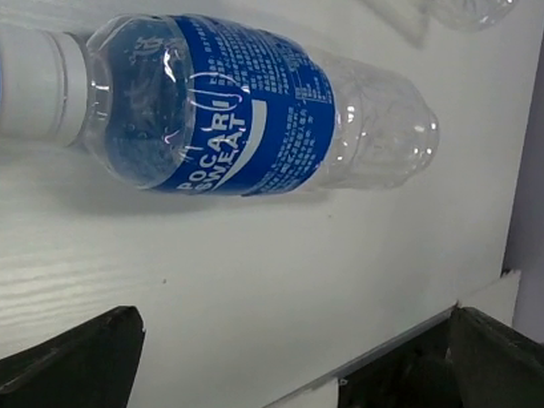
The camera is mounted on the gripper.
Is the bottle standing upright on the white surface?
No, the bottle is lying on its side.
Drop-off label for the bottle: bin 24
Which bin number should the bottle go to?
The bottle should go to bin 24.
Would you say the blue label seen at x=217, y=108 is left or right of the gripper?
The blue label seen at x=217, y=108? left.
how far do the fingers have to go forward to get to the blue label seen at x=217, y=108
Roughly 53 mm.
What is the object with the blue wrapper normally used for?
Holding a drink
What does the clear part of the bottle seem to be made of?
Transparent plastic
